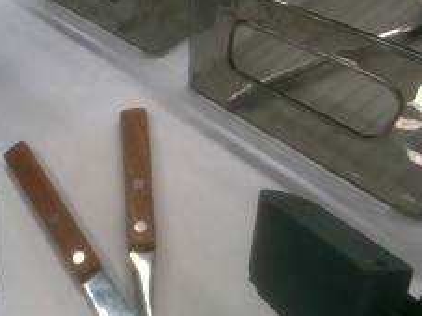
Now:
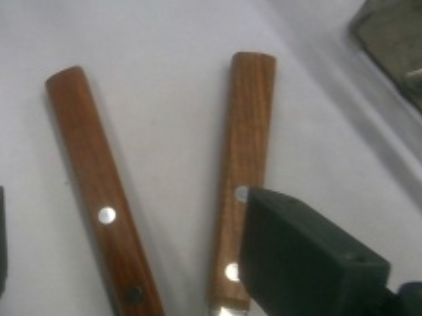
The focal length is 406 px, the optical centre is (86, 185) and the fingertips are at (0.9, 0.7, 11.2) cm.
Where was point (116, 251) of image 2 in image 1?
[63, 235]
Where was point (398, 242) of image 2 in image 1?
[250, 193]
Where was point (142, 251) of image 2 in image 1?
[81, 234]
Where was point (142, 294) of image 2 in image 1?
[83, 256]
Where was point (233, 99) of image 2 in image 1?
[123, 137]
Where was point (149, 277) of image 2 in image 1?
[88, 247]
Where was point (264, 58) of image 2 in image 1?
[137, 110]
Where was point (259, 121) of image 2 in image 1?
[140, 143]
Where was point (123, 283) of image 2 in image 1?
[71, 252]
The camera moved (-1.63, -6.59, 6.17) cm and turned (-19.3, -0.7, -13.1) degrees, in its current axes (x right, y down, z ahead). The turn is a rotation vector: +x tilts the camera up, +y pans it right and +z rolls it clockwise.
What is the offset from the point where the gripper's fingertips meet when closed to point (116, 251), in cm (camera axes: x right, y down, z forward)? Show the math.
In image 1: (63, 235)
Lens distortion: small
Corrected for the turn = (63, 235) rotated by (19.3, 0.7, 13.1) degrees = (73, 92)
Shift in y = 92 - 251 = -159 px
Pixels from centre = 92 - 185 = -93 px
Depth = (focal length * move down - pixels from centre * move ahead) / shift = (406 * (-6.59) - (-93) * 6.17) / (-159) = (-2675.54 - (-573.81)) / (-159) = -2101.73 / (-159) = 13.2 cm
Right of the camera = (x - centre x) * depth / focal length = (116 - 86) * 13.2 / 406 = 1.0 cm
Down from the camera = (y - centre y) * depth / focal length = (251 - 185) * 13.2 / 406 = 2.1 cm
Offset = (right, down, depth) - fingertips = (1.0, 2.1, 13.2) - (0.9, 0.7, 11.2) = (0.1, 1.4, 2.0) cm
Would the fingertips close on that exact spot? no
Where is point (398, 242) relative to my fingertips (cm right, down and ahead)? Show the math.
In image 1: (250, 193)
Lens distortion: small
Corrected for the turn = (250, 193) rotated by (19.3, 0.7, 13.1) degrees = (271, 93)
Shift in y = 93 - 242 = -149 px
Pixels from centre = 93 - 185 = -92 px
Depth = (focal length * move down - pixels from centre * move ahead) / shift = (406 * (-6.59) - (-92) * 6.17) / (-149) = (-2675.54 - (-567.64)) / (-149) = -2107.9 / (-149) = 14.1 cm
Right of the camera = (x - centre x) * depth / focal length = (398 - 86) * 14.1 / 406 = 10.8 cm
Down from the camera = (y - centre y) * depth / focal length = (242 - 185) * 14.1 / 406 = 2.0 cm
Offset = (right, down, depth) - fingertips = (10.8, 2.0, 14.1) - (0.9, 0.7, 11.2) = (9.9, 1.3, 2.9) cm
Would the fingertips close on that exact spot? no
